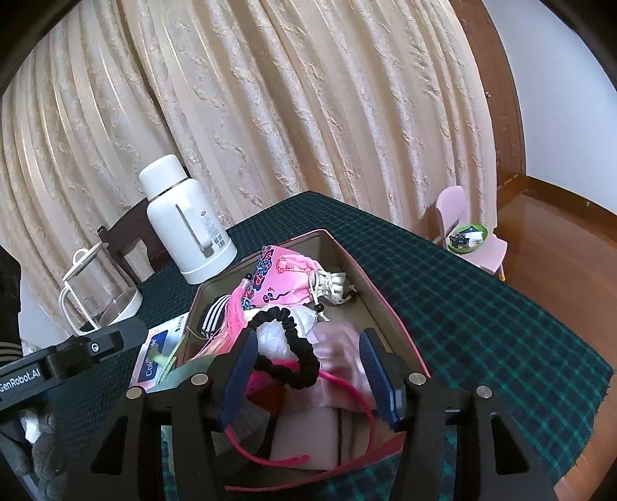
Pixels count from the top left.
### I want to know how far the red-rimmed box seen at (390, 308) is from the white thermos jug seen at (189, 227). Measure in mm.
About 352 mm.

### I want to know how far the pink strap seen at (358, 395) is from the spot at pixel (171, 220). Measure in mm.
About 384 mm.

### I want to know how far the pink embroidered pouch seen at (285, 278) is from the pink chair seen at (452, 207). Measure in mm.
About 970 mm.

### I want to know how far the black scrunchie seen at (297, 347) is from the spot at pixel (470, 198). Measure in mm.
About 1329 mm.

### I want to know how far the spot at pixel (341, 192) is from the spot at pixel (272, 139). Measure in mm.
About 289 mm.

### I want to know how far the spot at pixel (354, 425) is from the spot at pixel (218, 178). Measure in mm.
About 734 mm.

